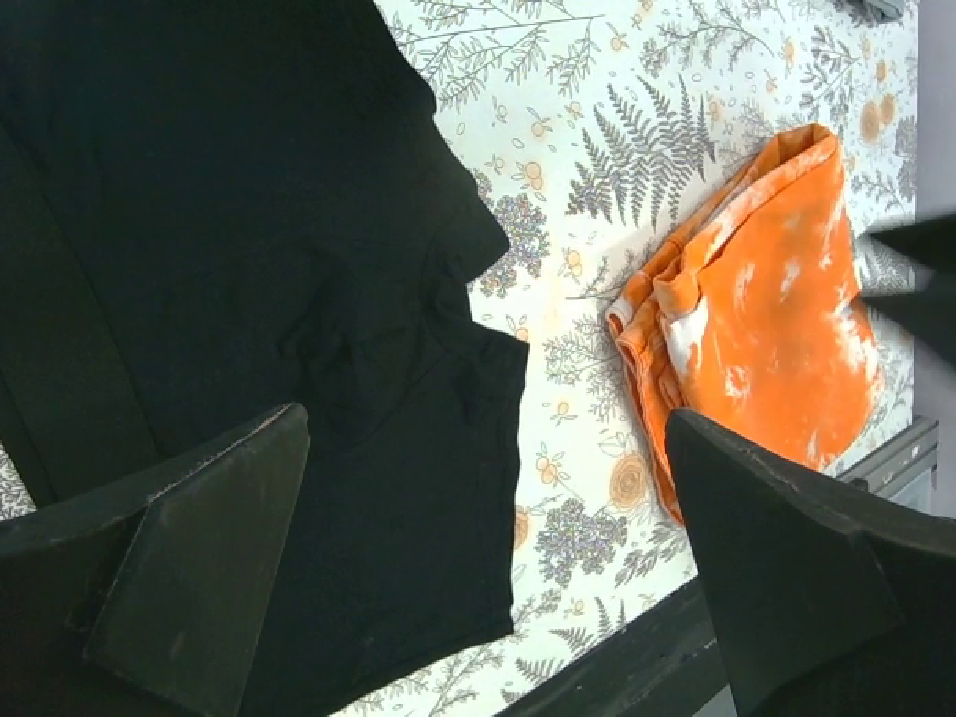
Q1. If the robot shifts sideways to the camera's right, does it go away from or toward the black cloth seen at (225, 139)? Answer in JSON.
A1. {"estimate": "away from"}

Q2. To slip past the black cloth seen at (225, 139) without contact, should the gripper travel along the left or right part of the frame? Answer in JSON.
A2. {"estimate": "right"}

